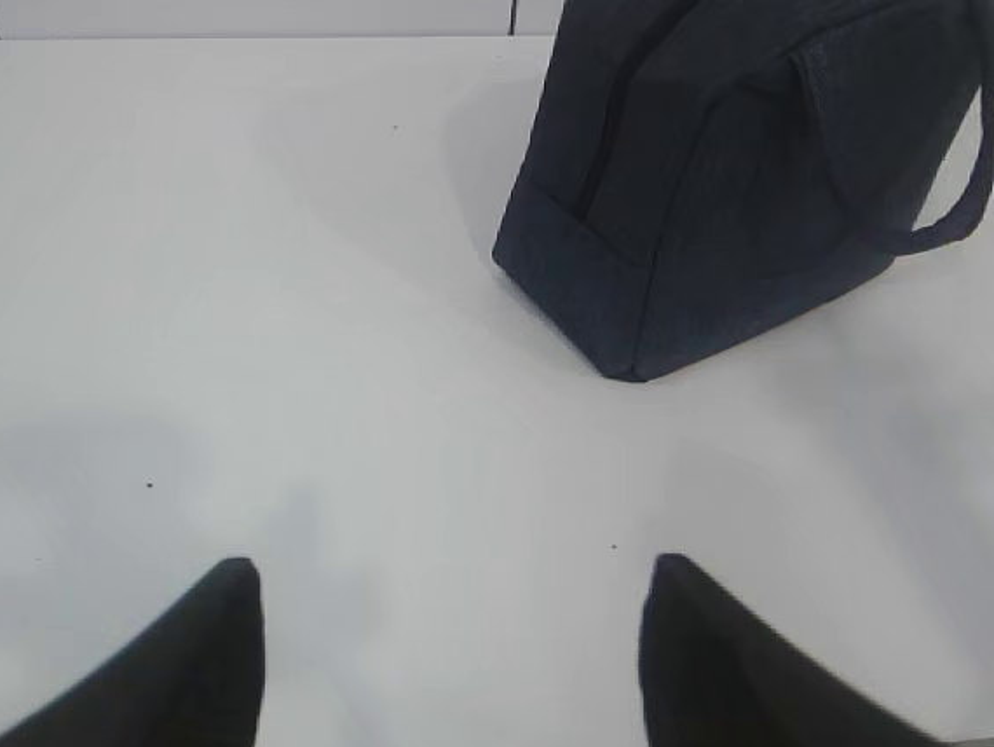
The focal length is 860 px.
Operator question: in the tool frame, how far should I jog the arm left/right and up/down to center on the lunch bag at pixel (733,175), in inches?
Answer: You'd move 5.0 in to the right and 1.1 in up.
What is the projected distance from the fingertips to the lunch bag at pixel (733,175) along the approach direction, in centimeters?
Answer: It's 29.1 cm.
